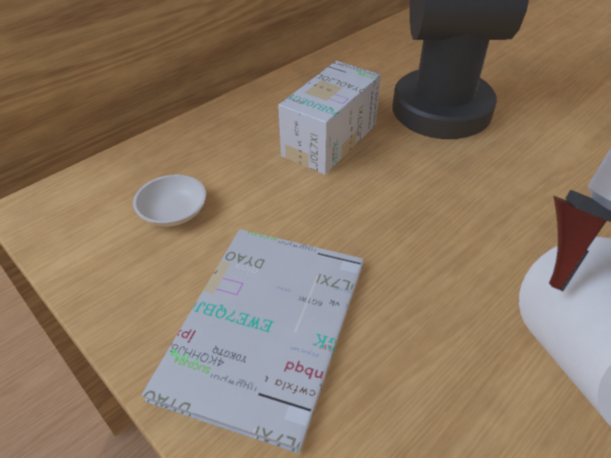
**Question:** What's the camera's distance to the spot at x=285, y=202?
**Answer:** approximately 0.603 m

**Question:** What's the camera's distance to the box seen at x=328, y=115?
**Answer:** approximately 0.592 m

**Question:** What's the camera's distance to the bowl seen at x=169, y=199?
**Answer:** approximately 0.603 m

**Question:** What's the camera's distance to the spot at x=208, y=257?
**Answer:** approximately 0.544 m

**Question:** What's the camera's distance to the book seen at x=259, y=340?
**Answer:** approximately 0.459 m

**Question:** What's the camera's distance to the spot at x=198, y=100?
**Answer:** approximately 0.838 m

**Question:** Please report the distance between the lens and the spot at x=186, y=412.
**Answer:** approximately 0.423 m

